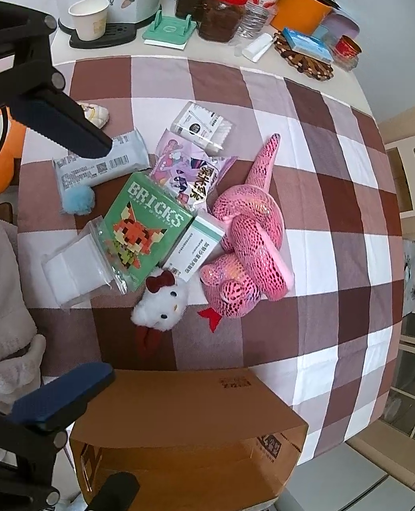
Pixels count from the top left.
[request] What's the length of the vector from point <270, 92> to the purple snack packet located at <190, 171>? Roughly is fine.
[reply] ~11 inches.
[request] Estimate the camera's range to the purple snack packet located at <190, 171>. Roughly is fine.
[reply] ~12 inches.
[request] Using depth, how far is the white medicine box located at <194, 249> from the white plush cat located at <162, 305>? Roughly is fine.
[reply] ~3 inches.
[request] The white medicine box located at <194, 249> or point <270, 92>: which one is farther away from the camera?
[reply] Point <270, 92>.
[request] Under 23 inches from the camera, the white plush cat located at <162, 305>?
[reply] Yes.
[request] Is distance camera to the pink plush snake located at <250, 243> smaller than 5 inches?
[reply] No.
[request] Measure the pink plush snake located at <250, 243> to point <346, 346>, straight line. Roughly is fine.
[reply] ~13 inches.
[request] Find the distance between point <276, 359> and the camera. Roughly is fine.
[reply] ~14 inches.
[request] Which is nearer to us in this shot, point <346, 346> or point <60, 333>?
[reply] Point <60, 333>.
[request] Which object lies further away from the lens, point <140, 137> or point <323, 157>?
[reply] Point <323, 157>.
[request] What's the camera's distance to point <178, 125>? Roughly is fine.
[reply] ~12 inches.
